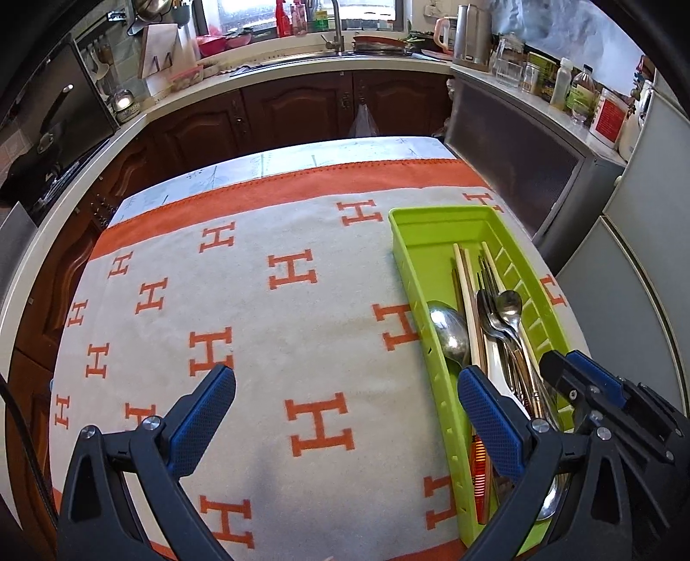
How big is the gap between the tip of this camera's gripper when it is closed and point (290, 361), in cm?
9.1

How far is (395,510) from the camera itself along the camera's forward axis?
13.9 centimetres

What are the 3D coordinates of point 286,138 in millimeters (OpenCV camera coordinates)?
(-200, -545, 808)

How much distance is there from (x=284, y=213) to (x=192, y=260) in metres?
0.127

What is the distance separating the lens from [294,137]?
0.813m

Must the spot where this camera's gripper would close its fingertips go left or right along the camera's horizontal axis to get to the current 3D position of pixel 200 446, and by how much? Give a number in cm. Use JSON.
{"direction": "left", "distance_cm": 5.0}

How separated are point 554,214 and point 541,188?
0.078 m

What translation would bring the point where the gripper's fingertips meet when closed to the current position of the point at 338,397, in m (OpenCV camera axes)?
(-0.003, 0.045, 0.060)

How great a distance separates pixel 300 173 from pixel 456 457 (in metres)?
0.383

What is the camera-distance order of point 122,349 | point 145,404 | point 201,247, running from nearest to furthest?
1. point 145,404
2. point 122,349
3. point 201,247

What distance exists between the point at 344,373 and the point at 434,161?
0.351m

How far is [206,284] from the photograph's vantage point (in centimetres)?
25.5

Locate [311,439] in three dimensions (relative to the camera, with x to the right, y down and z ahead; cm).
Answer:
(-2.3, 10.8, 17.4)

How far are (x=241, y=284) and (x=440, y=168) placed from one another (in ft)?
1.077

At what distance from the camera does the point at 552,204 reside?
1.521ft

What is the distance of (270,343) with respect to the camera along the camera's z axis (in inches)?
8.56

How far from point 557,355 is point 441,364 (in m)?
0.076

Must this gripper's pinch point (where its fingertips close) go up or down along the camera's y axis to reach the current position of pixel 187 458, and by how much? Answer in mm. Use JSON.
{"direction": "down", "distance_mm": 18}

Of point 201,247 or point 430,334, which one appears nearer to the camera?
point 430,334

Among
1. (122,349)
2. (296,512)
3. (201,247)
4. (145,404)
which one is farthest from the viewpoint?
(201,247)

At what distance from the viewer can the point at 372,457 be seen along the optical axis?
164 mm

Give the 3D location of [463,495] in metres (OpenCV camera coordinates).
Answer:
(0.076, 0.128, 0.118)

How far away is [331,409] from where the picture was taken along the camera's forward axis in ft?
0.609

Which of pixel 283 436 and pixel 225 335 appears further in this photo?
pixel 225 335

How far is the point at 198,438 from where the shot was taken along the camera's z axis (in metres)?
0.072

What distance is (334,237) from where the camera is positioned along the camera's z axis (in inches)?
11.10

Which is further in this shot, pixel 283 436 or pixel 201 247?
pixel 201 247
